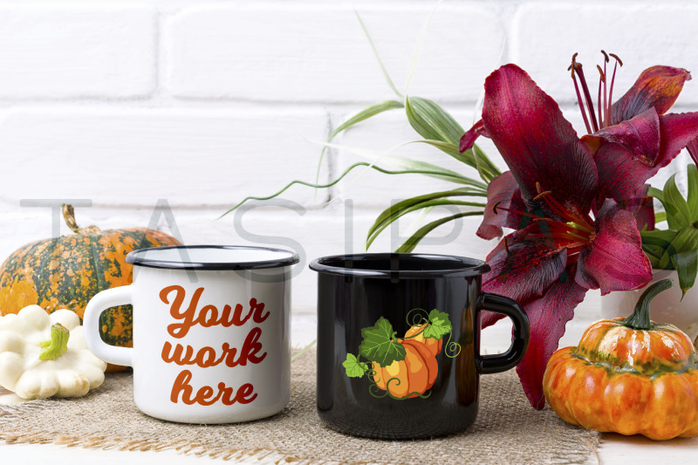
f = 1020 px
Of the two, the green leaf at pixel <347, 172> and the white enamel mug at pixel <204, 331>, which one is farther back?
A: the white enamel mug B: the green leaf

B

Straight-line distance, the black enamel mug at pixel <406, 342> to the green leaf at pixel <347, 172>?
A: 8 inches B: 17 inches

A

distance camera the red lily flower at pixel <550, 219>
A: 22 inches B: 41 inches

A

